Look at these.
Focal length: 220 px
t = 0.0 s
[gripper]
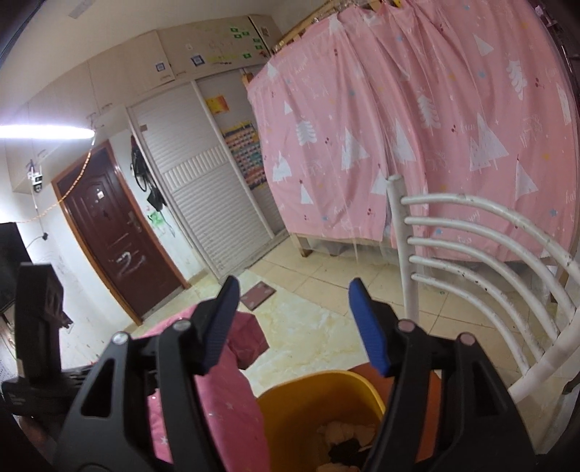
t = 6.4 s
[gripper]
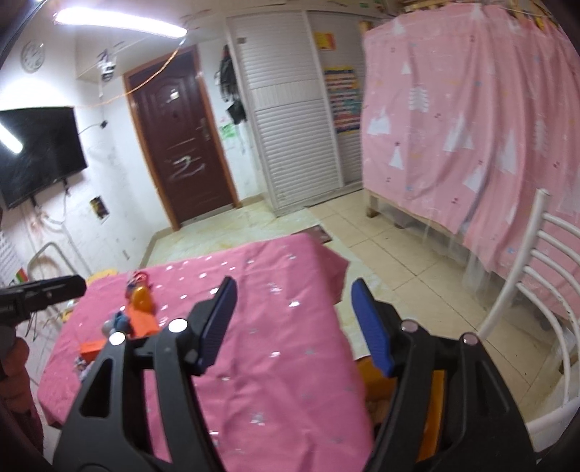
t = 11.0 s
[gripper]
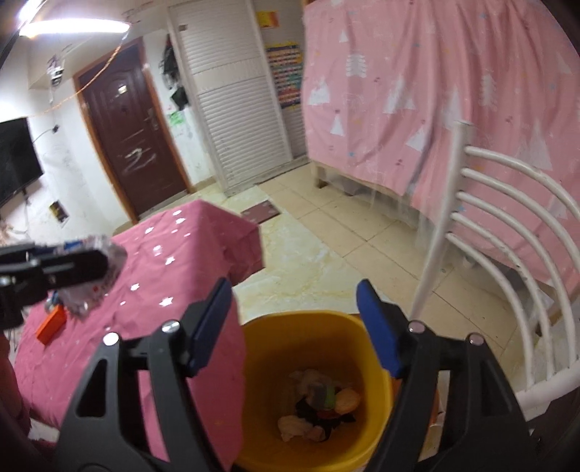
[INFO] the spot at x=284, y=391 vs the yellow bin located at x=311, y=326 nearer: the yellow bin located at x=311, y=326
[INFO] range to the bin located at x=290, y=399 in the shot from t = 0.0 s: 12 inches
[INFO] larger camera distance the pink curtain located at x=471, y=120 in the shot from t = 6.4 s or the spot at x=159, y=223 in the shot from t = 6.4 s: the spot at x=159, y=223 in the shot from t = 6.4 s
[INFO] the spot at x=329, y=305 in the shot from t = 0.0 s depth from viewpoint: 51 inches
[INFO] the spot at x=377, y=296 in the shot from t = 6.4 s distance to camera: 44 inches
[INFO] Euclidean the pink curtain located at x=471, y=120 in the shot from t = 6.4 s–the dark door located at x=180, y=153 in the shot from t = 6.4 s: 103 inches
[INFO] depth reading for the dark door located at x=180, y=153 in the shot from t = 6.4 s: 86 inches
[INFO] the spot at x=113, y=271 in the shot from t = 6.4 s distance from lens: 34 inches
